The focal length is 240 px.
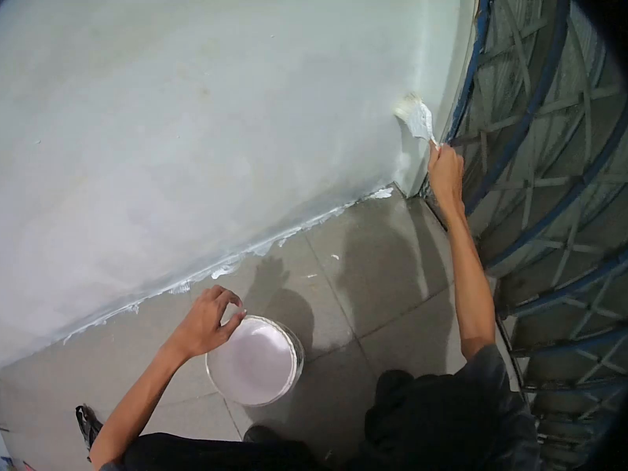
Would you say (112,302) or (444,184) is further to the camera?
(112,302)

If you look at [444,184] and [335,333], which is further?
[335,333]

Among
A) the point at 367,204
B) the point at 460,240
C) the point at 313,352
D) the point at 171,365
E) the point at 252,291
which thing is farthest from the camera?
the point at 367,204

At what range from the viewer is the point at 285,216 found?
0.66 meters

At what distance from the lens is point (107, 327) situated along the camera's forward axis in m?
0.61

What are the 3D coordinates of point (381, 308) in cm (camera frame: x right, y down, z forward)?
(18.2, 19.1, 60.4)

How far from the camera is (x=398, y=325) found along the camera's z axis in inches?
22.75

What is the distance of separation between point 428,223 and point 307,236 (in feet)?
1.24

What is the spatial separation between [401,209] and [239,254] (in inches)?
20.48

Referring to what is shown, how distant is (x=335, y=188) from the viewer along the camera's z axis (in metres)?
0.66

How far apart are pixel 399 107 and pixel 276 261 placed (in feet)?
1.71

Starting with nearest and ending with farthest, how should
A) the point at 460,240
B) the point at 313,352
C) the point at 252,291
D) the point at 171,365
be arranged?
the point at 171,365 < the point at 460,240 < the point at 313,352 < the point at 252,291

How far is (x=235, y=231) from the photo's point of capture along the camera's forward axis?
0.60 metres

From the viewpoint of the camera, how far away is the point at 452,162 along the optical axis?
351 mm

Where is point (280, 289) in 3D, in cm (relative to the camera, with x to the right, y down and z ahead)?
(-9.2, 14.7, 64.9)

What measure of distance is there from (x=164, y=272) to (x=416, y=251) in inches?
28.50

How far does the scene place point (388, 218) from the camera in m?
0.71

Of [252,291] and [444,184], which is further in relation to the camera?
[252,291]

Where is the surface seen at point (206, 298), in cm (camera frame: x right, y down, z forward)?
(-16.5, 9.7, 33.8)

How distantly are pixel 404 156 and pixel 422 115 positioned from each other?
222 mm

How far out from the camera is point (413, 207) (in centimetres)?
72.8

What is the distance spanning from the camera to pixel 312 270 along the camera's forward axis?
2.163ft

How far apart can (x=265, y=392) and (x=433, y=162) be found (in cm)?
57.4
